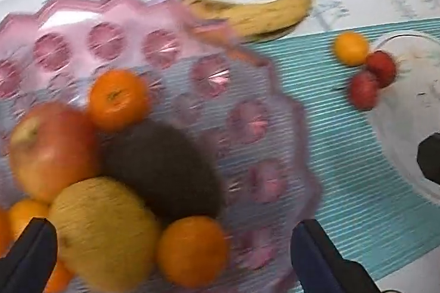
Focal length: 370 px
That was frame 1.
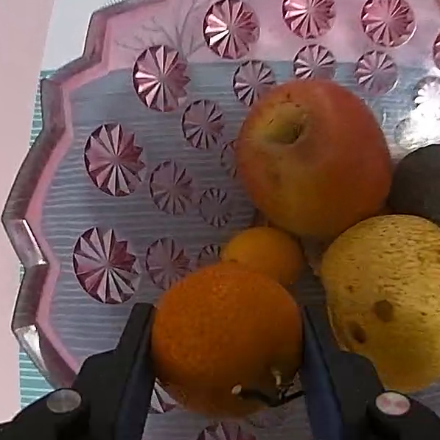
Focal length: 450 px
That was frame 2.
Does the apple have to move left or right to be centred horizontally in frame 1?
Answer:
right
